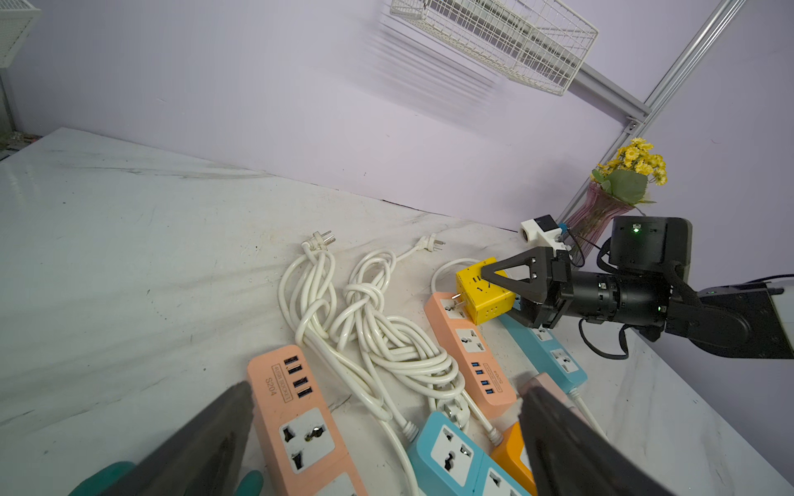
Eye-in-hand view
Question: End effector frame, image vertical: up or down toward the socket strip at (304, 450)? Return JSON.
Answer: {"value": "down"}

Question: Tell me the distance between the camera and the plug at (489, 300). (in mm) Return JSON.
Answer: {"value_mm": 383}

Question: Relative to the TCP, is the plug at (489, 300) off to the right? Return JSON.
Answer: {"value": true}

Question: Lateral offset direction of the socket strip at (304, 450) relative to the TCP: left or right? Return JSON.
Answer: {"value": "left"}

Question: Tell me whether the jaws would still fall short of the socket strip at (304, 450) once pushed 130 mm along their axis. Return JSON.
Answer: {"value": false}

